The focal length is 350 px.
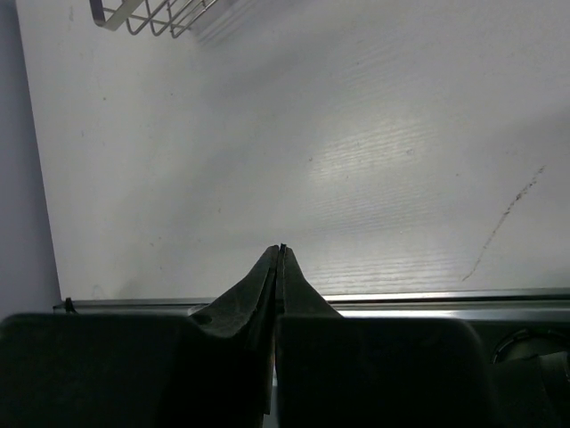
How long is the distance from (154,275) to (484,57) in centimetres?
50.0

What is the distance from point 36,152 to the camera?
0.80m

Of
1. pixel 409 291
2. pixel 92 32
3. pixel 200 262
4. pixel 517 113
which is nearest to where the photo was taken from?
pixel 517 113

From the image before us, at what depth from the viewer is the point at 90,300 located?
680mm

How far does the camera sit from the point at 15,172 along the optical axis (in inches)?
30.16

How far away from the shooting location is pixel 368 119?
313mm

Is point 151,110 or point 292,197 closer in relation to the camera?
point 292,197

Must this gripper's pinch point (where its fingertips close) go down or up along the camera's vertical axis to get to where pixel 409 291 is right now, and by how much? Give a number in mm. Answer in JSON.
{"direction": "down", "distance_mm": 50}

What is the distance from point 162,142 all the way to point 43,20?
1.569 feet

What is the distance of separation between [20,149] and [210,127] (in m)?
0.62

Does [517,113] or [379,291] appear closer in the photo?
[517,113]

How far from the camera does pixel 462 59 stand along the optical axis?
264 mm

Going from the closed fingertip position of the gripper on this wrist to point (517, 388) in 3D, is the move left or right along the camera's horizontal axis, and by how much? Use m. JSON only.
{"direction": "right", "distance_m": 0.102}

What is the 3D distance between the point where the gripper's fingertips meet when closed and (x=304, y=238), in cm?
21.7

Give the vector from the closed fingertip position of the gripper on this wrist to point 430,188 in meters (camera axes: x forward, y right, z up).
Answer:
(0.137, 0.119, 0.038)

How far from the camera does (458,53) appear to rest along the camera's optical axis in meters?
0.27

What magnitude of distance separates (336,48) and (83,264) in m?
0.63

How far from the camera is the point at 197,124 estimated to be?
0.45 metres

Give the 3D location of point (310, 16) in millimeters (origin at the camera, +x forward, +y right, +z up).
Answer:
(338, 18, 190)

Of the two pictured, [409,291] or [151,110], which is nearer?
[409,291]

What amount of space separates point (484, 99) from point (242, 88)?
0.25m

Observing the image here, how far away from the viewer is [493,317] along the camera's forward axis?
0.26m

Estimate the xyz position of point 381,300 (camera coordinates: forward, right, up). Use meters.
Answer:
(0.321, 0.082, -0.080)

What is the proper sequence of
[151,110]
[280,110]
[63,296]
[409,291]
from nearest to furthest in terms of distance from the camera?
1. [409,291]
2. [280,110]
3. [151,110]
4. [63,296]

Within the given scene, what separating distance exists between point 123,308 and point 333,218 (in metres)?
0.45

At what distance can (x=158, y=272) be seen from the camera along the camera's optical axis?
0.53m

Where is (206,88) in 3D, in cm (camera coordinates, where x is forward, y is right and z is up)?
(43.4, -10.7, 15.3)
